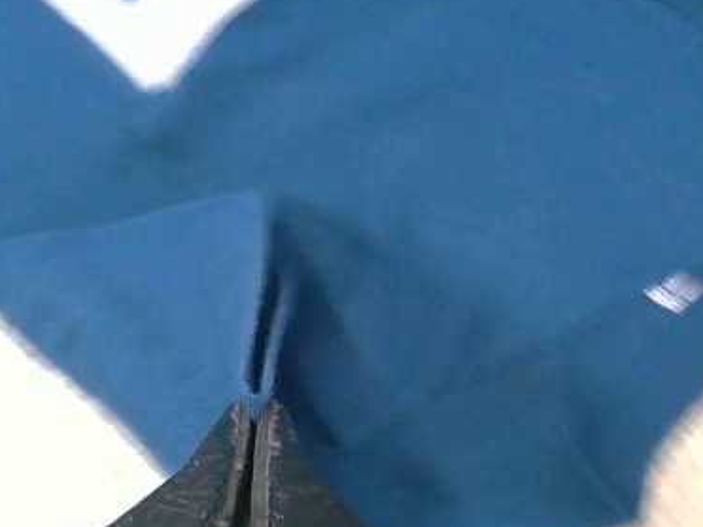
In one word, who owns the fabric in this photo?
Unknown
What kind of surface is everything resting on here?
It seems to be a plain white or cream-colored surface.
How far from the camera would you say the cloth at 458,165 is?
0.282 meters
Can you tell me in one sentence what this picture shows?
A dark gripper is pinching a fold of blue fabric that is spread over a pale surface.
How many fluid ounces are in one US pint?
16 fluid ounces
